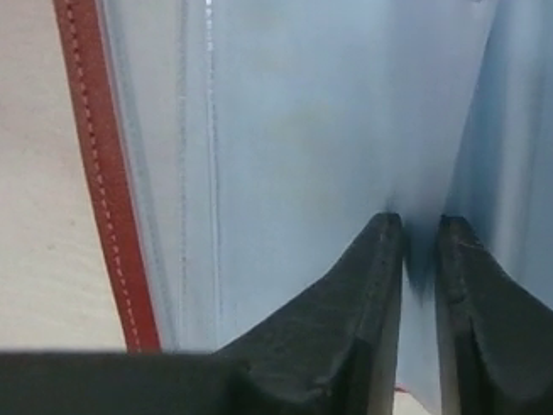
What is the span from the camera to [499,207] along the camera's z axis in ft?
0.46

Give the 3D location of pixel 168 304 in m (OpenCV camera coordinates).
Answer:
(-0.024, 0.022, 0.182)

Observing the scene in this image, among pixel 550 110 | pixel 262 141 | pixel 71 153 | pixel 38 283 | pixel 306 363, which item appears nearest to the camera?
pixel 306 363

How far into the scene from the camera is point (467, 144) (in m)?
0.14

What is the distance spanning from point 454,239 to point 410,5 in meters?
0.04

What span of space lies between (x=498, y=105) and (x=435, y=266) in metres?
0.04

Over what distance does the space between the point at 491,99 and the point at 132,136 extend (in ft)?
0.25

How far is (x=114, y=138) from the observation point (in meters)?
0.17

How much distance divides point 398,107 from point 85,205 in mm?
81

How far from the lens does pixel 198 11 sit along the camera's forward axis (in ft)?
0.47

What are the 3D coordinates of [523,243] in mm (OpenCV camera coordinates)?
(49, 7, 141)

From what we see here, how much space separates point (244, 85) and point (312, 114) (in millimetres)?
15

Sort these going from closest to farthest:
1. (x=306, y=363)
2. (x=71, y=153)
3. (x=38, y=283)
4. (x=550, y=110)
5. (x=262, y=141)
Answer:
1. (x=306, y=363)
2. (x=550, y=110)
3. (x=262, y=141)
4. (x=71, y=153)
5. (x=38, y=283)

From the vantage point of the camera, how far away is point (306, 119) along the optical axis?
0.15m

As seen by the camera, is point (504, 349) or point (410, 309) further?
point (410, 309)

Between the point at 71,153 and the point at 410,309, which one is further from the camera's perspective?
the point at 71,153

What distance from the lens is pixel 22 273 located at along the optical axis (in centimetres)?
19.7

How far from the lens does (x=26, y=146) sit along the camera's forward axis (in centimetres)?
17.7

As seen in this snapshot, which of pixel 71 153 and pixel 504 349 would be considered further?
pixel 71 153

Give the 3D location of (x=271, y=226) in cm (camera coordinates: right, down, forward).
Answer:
(0.0, 0.4, 15.9)

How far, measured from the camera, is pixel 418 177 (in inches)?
5.51

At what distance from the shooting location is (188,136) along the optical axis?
6.19 inches

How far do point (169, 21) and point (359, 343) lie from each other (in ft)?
0.29
